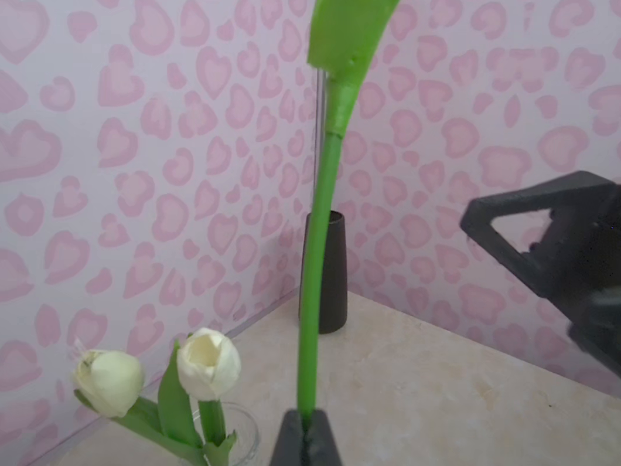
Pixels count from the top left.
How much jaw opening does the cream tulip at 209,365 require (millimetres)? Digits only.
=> 35
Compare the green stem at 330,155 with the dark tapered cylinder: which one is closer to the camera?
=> green stem
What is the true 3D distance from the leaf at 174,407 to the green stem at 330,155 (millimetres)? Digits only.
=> 229
